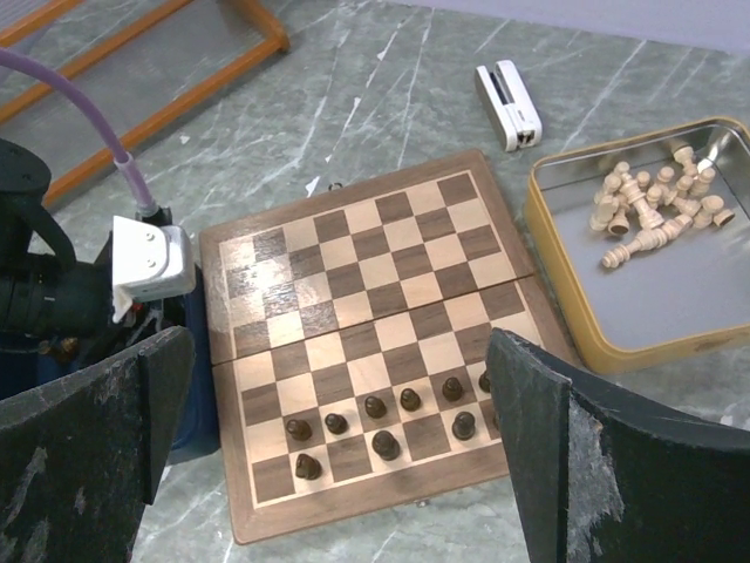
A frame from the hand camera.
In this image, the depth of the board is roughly forty-five centimetres.
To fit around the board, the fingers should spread twenty-nine centimetres.
